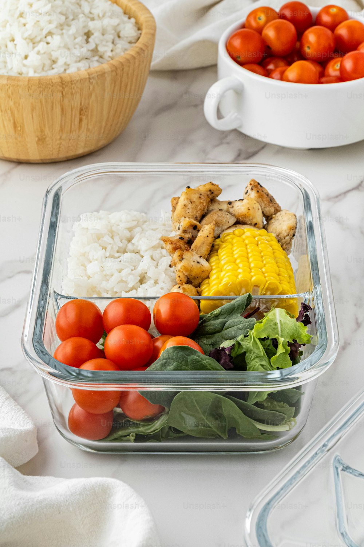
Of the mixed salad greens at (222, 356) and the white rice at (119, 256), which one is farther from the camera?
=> The white rice
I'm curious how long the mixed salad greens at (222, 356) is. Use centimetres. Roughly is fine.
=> 12 cm
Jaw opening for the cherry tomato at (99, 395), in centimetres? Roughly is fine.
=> 3 cm
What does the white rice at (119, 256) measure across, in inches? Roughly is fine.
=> 2 in
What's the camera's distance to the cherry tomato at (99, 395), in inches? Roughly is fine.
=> 17 in
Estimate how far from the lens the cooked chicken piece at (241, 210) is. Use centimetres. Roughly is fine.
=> 56 cm
